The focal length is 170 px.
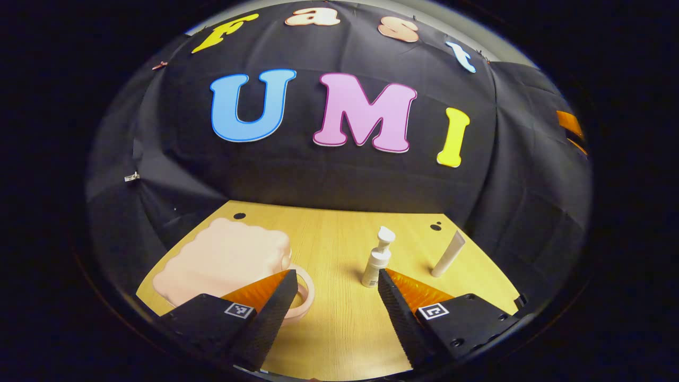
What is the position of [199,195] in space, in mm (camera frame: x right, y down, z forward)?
(-708, 5, 622)

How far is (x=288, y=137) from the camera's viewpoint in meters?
0.540

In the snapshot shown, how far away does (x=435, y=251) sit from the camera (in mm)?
530

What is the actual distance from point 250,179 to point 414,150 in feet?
2.185

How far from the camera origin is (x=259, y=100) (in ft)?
1.452

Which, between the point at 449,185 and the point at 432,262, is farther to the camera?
the point at 449,185

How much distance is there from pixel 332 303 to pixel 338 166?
0.503 meters

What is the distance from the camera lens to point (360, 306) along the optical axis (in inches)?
12.51

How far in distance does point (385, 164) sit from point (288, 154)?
1.192ft

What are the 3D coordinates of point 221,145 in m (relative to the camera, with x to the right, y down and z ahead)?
(-0.470, -0.217, 0.514)

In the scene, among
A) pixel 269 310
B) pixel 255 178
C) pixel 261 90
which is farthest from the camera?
pixel 255 178

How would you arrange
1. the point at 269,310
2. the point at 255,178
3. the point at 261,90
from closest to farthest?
1. the point at 269,310
2. the point at 261,90
3. the point at 255,178

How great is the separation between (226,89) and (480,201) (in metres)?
1.343

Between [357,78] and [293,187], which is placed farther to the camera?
[293,187]

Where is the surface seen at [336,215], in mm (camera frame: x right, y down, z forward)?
(-28, 102, 728)

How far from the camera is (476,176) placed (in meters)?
0.703

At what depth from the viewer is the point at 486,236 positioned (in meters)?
0.677

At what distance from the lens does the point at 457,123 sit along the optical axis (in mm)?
556

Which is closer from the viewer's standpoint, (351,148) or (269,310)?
(269,310)

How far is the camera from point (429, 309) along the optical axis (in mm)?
62

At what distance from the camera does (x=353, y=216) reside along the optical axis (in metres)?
0.731

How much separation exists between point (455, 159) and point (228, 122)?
0.939 m

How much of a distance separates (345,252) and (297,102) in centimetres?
57.5
